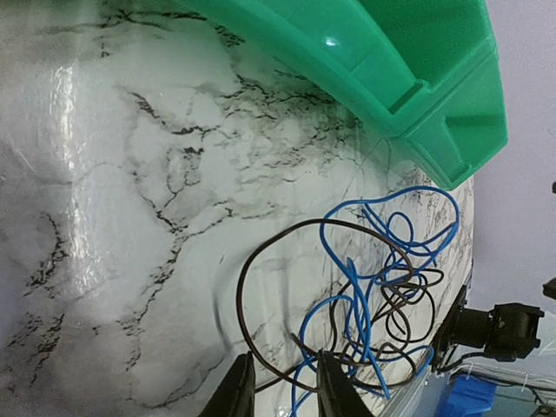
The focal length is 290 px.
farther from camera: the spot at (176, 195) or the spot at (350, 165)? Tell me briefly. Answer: The spot at (350, 165), by depth.
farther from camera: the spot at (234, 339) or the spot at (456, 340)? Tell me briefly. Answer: The spot at (456, 340), by depth.
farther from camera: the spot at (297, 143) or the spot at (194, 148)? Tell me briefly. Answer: The spot at (297, 143), by depth.
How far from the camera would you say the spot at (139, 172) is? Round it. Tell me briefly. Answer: Depth: 7cm.
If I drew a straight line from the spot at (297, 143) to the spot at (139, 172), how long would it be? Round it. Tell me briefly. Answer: Best guess: 7cm.
